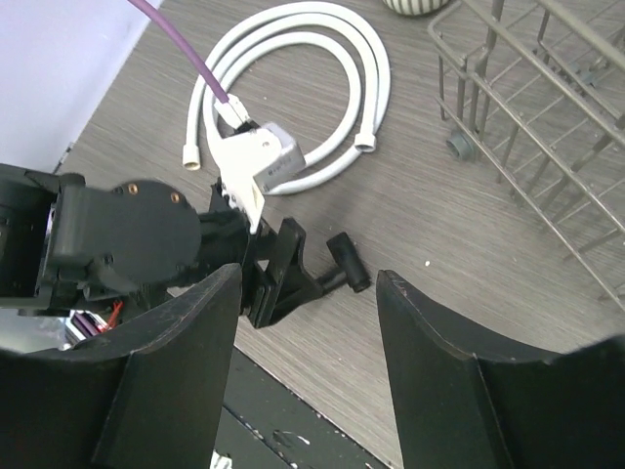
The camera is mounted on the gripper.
<question>Find a fitting. Give the pixel, then the depth in metres. Write "None" for anything that's not in the picture.</question>
<answer>(348, 261), 0.40m</answer>
<question>Locate the hose and estimate the distance from the camera (metres). Write "None" for anything that's not in the picture.</question>
<answer>(376, 83), 0.44m</answer>
